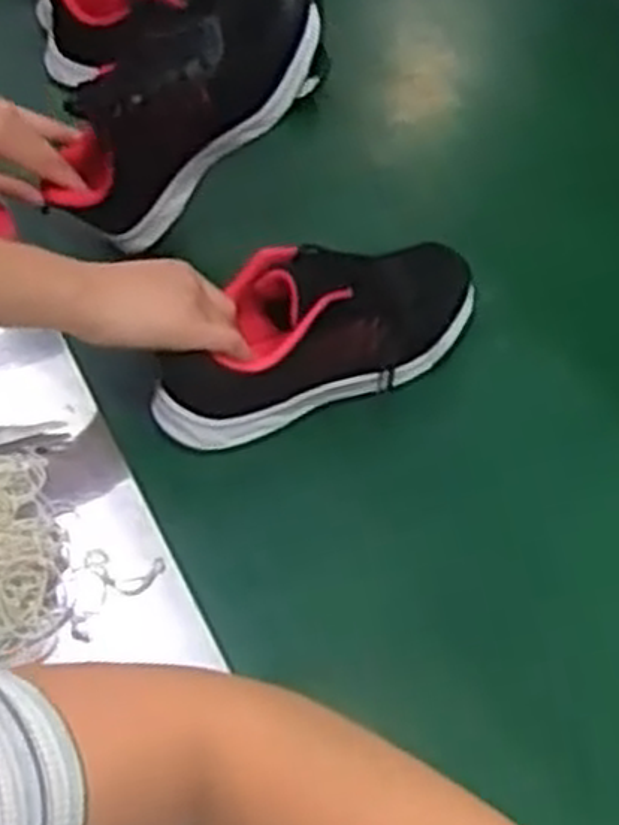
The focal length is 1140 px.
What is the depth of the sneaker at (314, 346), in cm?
85.2
